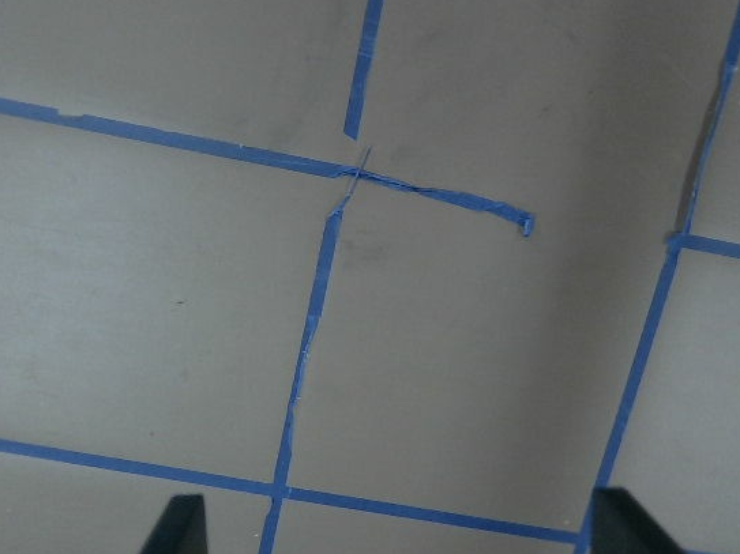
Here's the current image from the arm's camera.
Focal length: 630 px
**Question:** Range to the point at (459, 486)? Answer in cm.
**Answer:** 47.5 centimetres.

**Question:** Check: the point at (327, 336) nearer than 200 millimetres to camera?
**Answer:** Nope.

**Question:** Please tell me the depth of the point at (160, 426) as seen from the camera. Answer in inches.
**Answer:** 17.8 inches.

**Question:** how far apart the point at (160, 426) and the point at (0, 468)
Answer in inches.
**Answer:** 4.8 inches.

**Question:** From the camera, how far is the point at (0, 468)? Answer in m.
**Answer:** 0.450 metres.

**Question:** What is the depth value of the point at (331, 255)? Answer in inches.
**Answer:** 17.1 inches.

